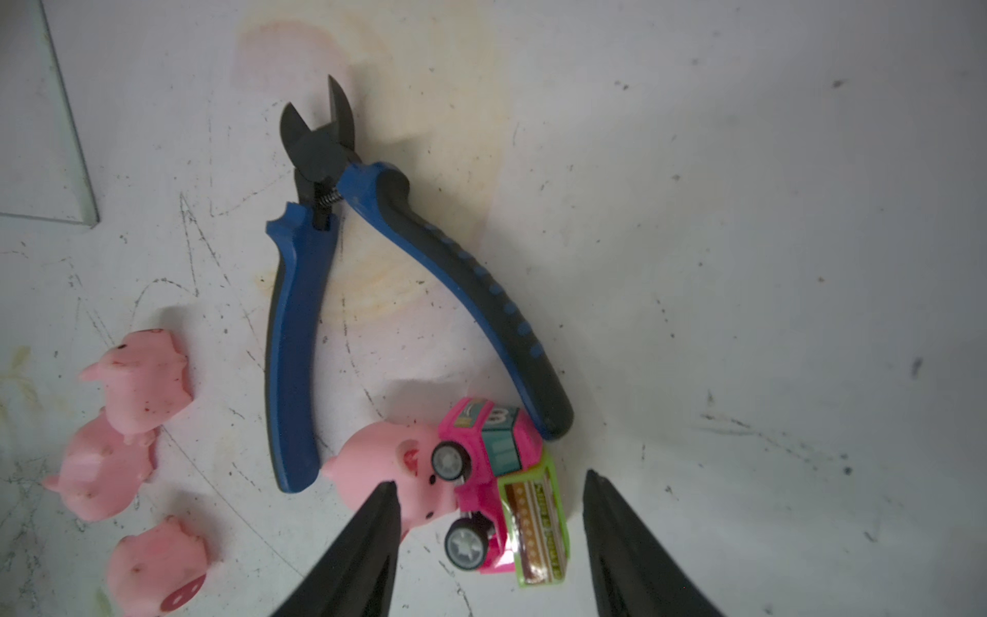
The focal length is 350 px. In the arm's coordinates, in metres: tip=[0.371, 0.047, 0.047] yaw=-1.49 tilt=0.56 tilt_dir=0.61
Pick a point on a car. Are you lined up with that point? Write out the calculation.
Car: pixel (501, 491)
Where the gripper would land: (497, 486)
Offset right in the picture ≈ 0.001 m
Offset up in the picture ≈ -0.001 m
Picture right, in the arm's axes = (cos(yaw), sin(yaw)) = (cos(-1.49), sin(-1.49)) = (0.081, -0.997)
Picture up, in the arm's axes = (-sin(yaw), cos(yaw)) = (0.997, 0.081)
Move = offset right × picture right + offset up × picture up = 0.001 × (0.081, -0.997) + (-0.001) × (0.997, 0.081) = (-0.001, -0.001) m
Target = tip + move = (0.371, 0.047) + (-0.001, -0.001) = (0.370, 0.046) m
Length of the move = √((-0.001)² + (-0.001)²) = 0.001 m
Lined up (within 0.02 m)? 0.001 < 0.02, so yes
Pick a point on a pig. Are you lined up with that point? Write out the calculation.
Pig: pixel (389, 469)
Where the gripper would land: (497, 486)
Offset right in the picture ≈ -0.037 m
Offset up in the picture ≈ -0.001 m
Picture right, in the arm's axes = (cos(yaw), sin(yaw)) = (cos(-1.49), sin(-1.49)) = (0.081, -0.997)
Picture up, in the arm's axes = (-sin(yaw), cos(yaw)) = (0.997, 0.081)
Move = offset right × picture right + offset up × picture up = -0.037 × (0.081, -0.997) + (-0.001) × (0.997, 0.081) = (-0.004, 0.037) m
Target = tip + move = (0.371, 0.047) + (-0.004, 0.037) = (0.367, 0.084) m
Length of the move = √((-0.004)² + 0.037²) = 0.037 m
Lined up (within 0.02 m)? 0.037 ≥ 0.02, so no
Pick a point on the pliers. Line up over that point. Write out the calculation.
Pliers: pixel (434, 249)
Where the gripper would land: (497, 486)
Offset right in the picture ≈ -0.023 m
Offset up in the picture ≈ 0.066 m
Picture right, in the arm's axes = (cos(yaw), sin(yaw)) = (cos(-1.49), sin(-1.49)) = (0.081, -0.997)
Picture up, in the arm's axes = (-sin(yaw), cos(yaw)) = (0.997, 0.081)
Move = offset right × picture right + offset up × picture up = -0.023 × (0.081, -0.997) + 0.066 × (0.997, 0.081) = (0.064, 0.028) m
Target = tip + move = (0.371, 0.047) + (0.064, 0.028) = (0.435, 0.075) m
Length of the move = √(0.064² + 0.028²) = 0.070 m
Lined up before the move (within 0.02 m)? 0.070 ≥ 0.02, so no
